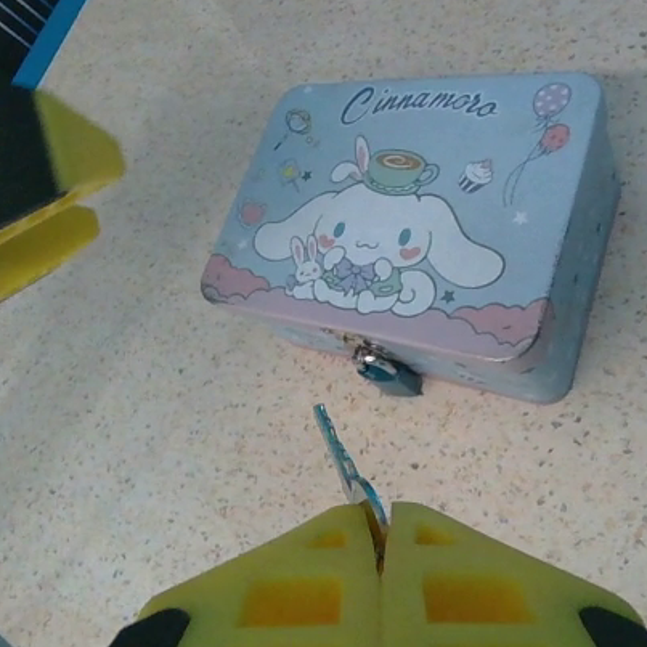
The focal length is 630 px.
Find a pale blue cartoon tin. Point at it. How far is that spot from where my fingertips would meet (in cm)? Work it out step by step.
Where the fingertips would meet: pixel (380, 540), depth ≈ 9.3 cm
Pale blue cartoon tin: pixel (418, 220), depth ≈ 26.9 cm
Forward = object depth - fingertip depth = 26.9 - 9.3 = 17.6 cm
Right of the fingertips ≈ 1.9 cm
Down from the fingertips ≈ -7.1 cm
Straight-line distance = sqrt(forward^2 + right^2 + down^2) = sqrt(17.6^2 + 1.9^2 + (-7.1)^2) = 19.1 cm
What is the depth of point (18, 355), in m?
0.493
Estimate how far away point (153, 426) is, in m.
0.397
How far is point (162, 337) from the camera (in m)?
0.424
